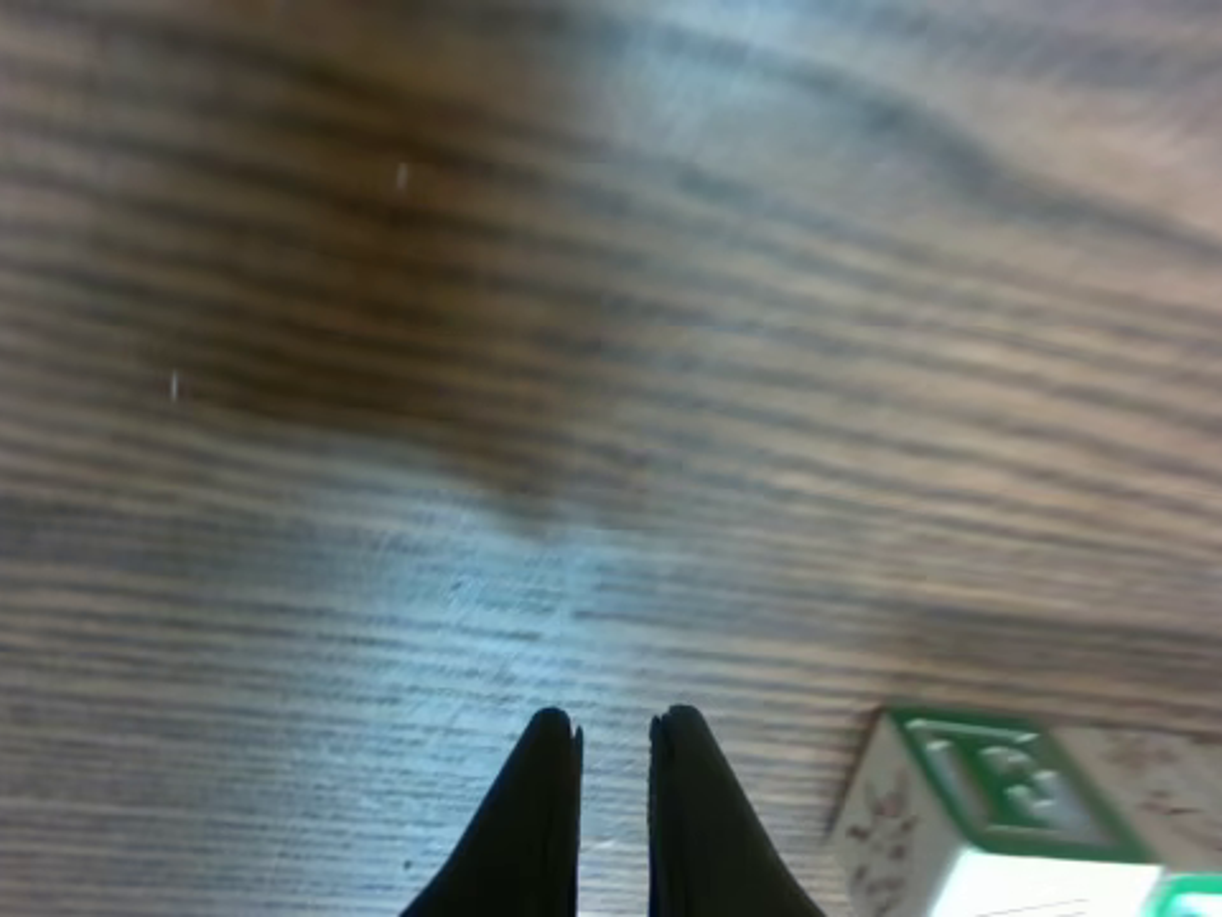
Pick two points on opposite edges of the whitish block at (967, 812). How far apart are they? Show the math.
Actual span ≈ 3.9 cm
Edge pixels: (841, 812), (1111, 812)
Apparent span = 1111 − 841 = 270 px
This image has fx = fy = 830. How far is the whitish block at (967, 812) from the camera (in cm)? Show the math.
Depth = focal length × actual span ÷ apparent span = 830 × 3.9 ÷ 270 = 12.0 cm
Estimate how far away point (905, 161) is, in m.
0.098
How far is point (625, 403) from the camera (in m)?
0.107
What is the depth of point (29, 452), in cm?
10.1
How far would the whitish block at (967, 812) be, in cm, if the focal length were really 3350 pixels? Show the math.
Depth = focal length × actual span ÷ apparent span = 3350 × 3.9 ÷ 270 = 48.4 cm
